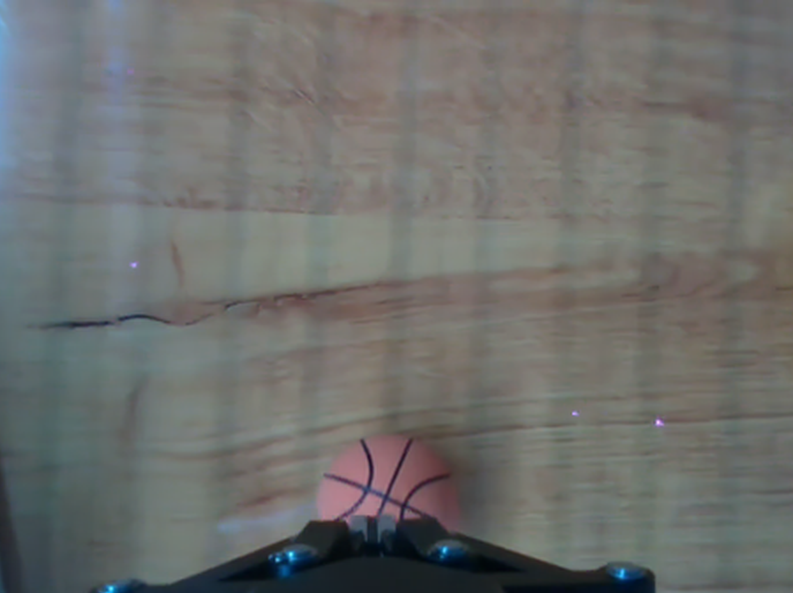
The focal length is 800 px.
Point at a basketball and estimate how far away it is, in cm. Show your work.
Position in the image: (387, 479)
Endpoints: (323, 474), (455, 486)
Apparent size = √((455 − 323)² + (486 − 474)²) = 133 px
Actual size ≈ 5.8 cm
Distance = focal length × actual size ÷ apparent size = 800 × 5.8 ÷ 133 = 34.9 cm
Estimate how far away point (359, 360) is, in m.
0.38
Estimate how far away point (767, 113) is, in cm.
39.1
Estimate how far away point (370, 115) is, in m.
0.39
